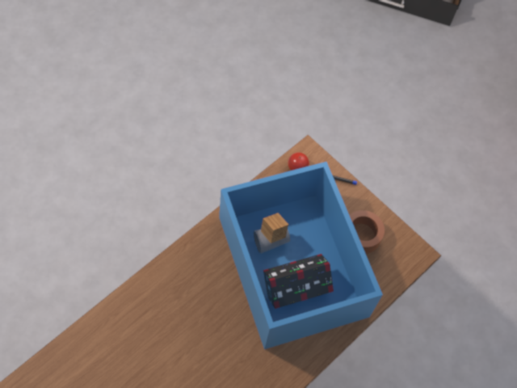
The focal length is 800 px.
> What's the as-the-crow-flies distance from the box seen at (x=298, y=280) to the point at (x=504, y=331)? Measure in cm. Format: JSON
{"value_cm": 120}
> Depth check: is the block seen at (x=274, y=228) in front of the point at (x=359, y=353) from the camera's point of view? Format: JSON
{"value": true}
> depth of the box seen at (x=298, y=280)
Measure in cm. Format: JSON
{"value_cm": 210}
> Is the point at (x=254, y=264) more remote from the camera than the point at (x=504, y=331)? Format: JSON
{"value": false}
> Tell me the distance from the viewpoint to the point at (x=275, y=293). Measure in cm. Format: JSON
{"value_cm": 209}
> What is the depth value of the point at (x=262, y=224)? Measure in cm. Format: JSON
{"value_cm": 217}
